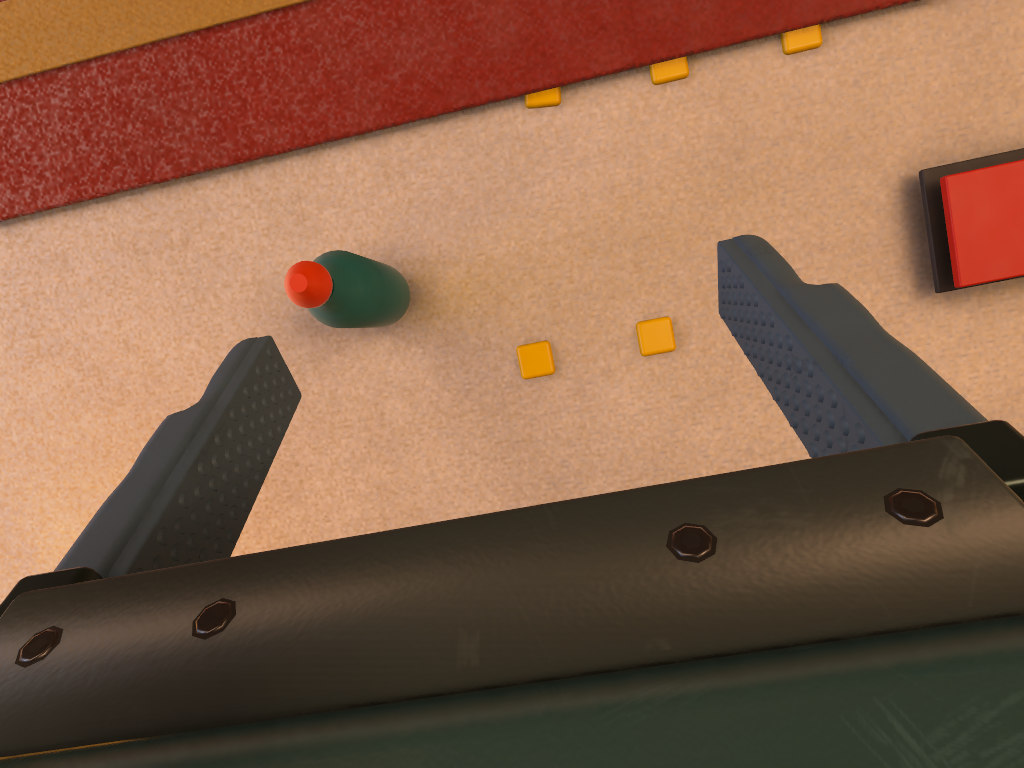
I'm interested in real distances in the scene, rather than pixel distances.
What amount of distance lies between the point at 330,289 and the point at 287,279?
0.105 ft

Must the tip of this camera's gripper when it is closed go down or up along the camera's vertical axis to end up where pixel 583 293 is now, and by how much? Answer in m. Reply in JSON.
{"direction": "up", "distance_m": 0.081}

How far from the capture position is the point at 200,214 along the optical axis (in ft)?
2.189

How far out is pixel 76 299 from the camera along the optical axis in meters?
0.690

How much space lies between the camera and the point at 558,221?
0.634 m

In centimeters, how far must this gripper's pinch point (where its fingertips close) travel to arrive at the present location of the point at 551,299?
49.9

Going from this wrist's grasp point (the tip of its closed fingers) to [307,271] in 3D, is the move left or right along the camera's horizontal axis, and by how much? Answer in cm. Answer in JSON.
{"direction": "left", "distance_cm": 14.9}

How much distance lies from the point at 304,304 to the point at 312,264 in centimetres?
3.1

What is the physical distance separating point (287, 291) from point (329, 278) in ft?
0.109

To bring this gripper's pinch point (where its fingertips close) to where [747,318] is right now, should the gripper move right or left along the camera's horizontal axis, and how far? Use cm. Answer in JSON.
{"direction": "right", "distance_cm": 5.4}

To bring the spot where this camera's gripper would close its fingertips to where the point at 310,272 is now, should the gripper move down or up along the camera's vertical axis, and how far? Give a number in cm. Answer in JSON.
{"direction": "up", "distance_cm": 6.8}

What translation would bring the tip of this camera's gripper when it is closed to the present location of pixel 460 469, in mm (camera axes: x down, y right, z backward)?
(111, -53, -518)

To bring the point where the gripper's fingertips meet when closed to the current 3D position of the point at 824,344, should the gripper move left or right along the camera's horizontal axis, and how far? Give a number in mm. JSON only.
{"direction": "right", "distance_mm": 57}

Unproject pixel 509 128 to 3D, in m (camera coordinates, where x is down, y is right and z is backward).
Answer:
(-0.268, -0.003, -0.629)

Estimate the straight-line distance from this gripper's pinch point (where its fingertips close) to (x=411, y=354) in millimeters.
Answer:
522

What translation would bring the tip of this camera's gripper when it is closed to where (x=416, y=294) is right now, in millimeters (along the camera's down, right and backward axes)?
(-82, -100, -503)

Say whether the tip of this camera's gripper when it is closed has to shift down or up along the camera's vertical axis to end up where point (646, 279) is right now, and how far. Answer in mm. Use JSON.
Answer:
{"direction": "up", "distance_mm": 95}

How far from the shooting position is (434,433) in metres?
0.669

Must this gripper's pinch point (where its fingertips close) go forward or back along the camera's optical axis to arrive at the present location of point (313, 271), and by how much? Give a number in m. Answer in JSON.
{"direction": "forward", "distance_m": 0.301}

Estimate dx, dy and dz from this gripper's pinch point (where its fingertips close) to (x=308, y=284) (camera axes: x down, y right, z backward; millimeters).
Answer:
(-59, -147, -295)
